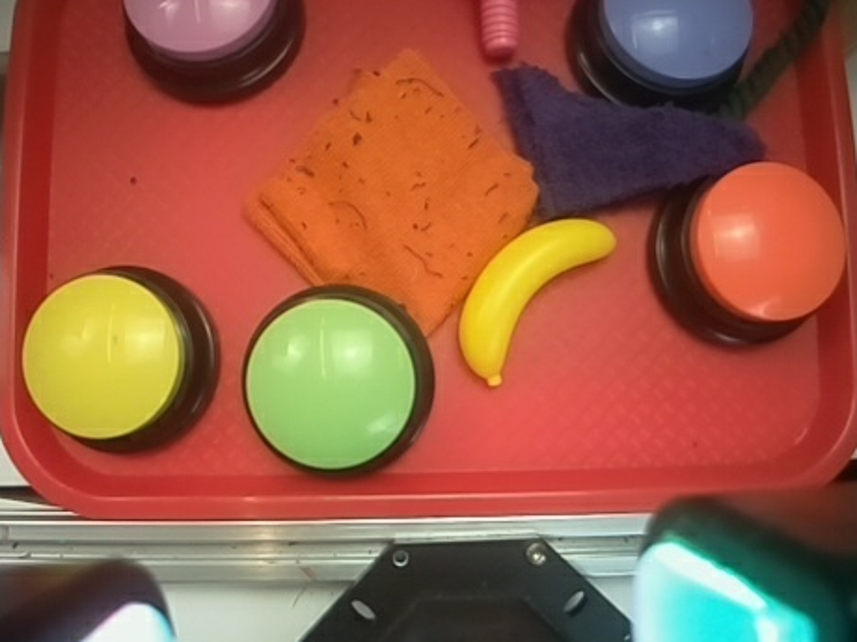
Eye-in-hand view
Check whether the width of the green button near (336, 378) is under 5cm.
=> Nope.
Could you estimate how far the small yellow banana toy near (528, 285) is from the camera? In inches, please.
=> 10.7in.
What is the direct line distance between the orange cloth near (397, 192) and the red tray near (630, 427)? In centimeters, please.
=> 15.4cm.
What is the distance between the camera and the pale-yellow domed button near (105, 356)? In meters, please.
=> 0.254m.
